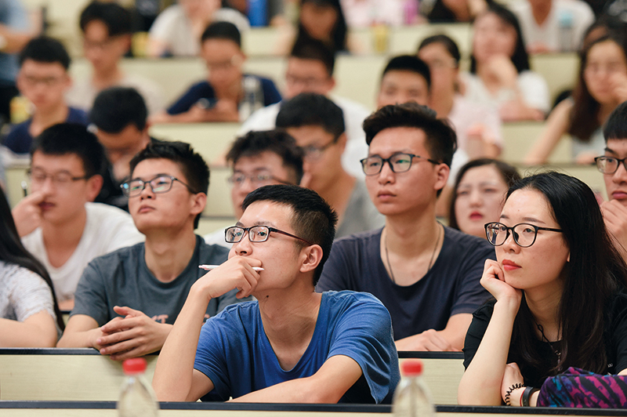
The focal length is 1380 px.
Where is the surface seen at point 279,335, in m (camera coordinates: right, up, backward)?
(-0.08, -0.31, -3.38)

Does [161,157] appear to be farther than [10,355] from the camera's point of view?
Yes

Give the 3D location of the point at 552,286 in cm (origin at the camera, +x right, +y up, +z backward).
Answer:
(57, -19, -330)

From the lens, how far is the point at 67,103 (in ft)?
31.4

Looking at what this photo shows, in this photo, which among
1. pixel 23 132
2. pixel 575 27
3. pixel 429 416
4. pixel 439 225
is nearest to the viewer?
pixel 429 416

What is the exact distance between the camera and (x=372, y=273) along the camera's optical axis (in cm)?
455

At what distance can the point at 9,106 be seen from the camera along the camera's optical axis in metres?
10.4

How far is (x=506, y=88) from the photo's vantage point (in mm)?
8898

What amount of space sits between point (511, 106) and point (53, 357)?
5.62 meters

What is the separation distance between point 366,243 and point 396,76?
7.97 feet

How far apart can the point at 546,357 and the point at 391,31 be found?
7.89 m

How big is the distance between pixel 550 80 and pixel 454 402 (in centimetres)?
649

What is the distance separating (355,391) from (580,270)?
0.60 metres

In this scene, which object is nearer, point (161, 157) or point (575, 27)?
point (161, 157)

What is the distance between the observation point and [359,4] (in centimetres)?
1229

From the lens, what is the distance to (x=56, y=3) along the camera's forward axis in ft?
41.7

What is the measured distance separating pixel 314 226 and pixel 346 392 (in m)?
0.45

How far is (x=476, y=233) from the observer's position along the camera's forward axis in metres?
5.46

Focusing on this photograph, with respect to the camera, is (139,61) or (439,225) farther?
(139,61)

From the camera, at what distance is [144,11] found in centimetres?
1285

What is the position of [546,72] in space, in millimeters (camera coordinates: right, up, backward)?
(1651, 963, -9758)

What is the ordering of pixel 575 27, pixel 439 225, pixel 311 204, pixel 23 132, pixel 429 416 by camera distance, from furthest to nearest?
pixel 575 27 > pixel 23 132 > pixel 439 225 > pixel 311 204 > pixel 429 416

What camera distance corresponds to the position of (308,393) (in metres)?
2.94
